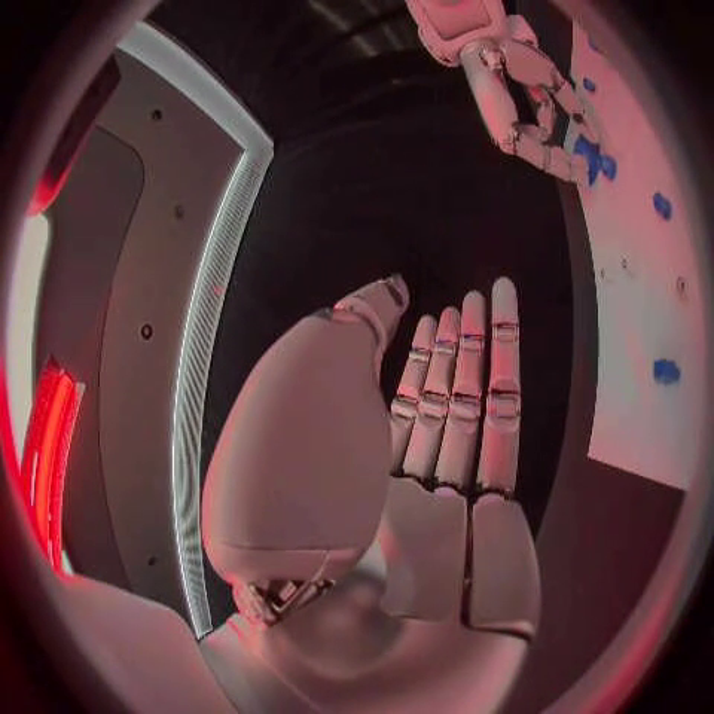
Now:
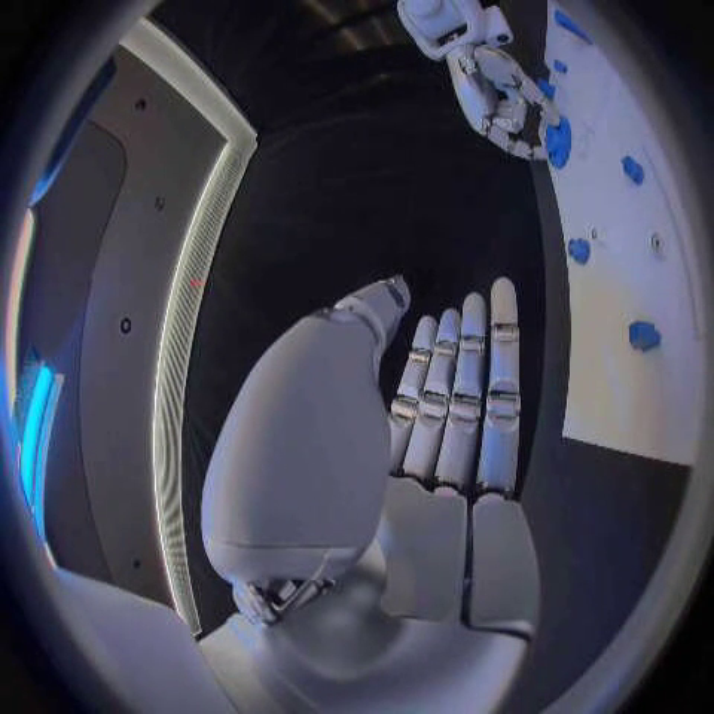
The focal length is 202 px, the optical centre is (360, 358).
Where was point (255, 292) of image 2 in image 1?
[276, 300]
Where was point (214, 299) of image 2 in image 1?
[235, 306]
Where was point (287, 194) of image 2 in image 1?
[307, 202]
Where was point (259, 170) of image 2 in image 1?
[277, 178]
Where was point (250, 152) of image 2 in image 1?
[267, 160]
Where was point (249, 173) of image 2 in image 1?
[266, 181]
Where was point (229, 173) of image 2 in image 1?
[248, 181]
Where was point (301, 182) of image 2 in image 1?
[320, 189]
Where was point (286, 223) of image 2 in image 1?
[306, 232]
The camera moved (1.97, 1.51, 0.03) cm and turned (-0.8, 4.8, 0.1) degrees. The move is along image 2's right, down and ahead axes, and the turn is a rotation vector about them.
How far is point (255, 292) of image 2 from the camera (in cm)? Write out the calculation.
Same point in image 1: (276, 300)
Lens distortion: too large to triangulate
Estimated depth ≈ 75.2 cm
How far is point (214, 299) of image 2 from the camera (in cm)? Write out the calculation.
Same point in image 1: (235, 306)
Lens distortion: too large to triangulate
Estimated depth ≈ 90.2 cm
